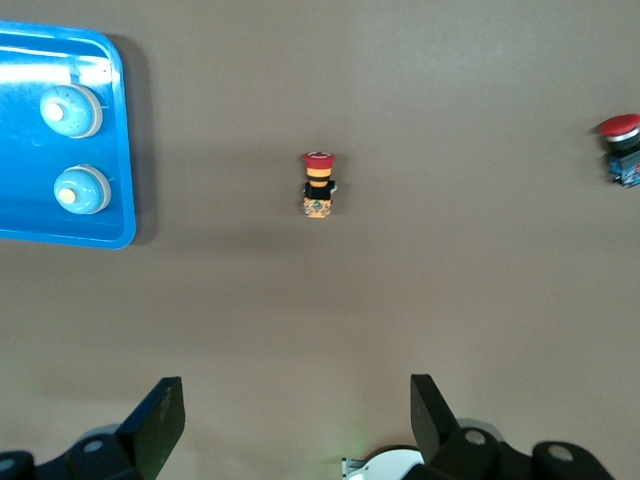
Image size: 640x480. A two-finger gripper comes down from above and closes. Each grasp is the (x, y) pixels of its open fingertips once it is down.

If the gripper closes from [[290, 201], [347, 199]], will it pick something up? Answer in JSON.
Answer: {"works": true}

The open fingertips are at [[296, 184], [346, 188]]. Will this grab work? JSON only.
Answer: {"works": true}

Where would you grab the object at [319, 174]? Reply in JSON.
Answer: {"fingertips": [[298, 183], [344, 184]]}

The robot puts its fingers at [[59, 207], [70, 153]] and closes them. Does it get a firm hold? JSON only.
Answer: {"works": false, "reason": "slips"}

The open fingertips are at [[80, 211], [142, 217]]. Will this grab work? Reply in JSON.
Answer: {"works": false, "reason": "slips"}

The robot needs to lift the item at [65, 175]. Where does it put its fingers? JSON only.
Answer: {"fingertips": [[71, 158], [102, 218]]}

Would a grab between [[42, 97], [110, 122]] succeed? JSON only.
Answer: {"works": true}

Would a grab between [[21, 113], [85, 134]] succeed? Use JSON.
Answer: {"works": false, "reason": "slips"}

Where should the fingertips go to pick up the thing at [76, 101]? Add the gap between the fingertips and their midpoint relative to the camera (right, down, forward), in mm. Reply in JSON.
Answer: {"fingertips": [[68, 75], [85, 145]], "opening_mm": 83, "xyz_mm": [-302, -160, 473]}

